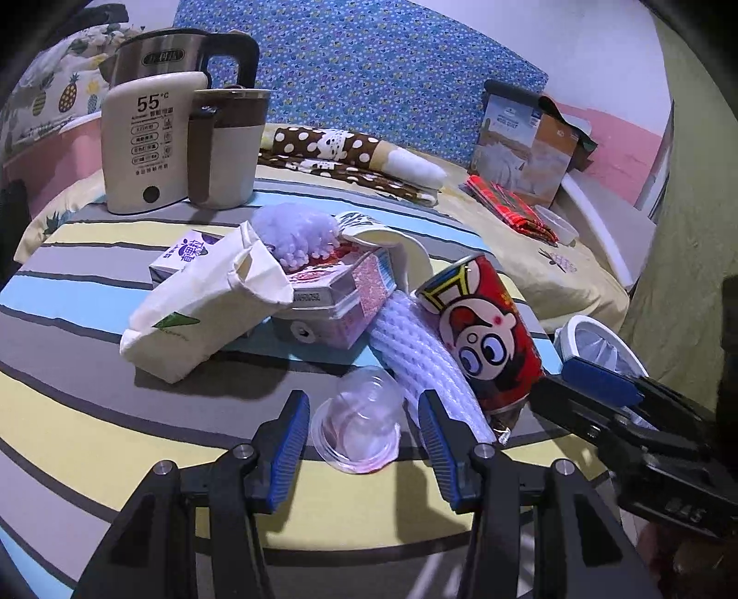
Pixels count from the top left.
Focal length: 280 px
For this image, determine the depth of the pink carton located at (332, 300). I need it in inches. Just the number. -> 5.1
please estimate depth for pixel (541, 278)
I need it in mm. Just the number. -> 593
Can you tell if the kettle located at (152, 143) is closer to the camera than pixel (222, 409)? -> Nope.
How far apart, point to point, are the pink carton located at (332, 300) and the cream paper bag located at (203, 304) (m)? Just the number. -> 0.058
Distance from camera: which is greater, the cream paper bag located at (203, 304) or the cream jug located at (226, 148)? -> cream jug
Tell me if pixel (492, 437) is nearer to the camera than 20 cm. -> Yep.
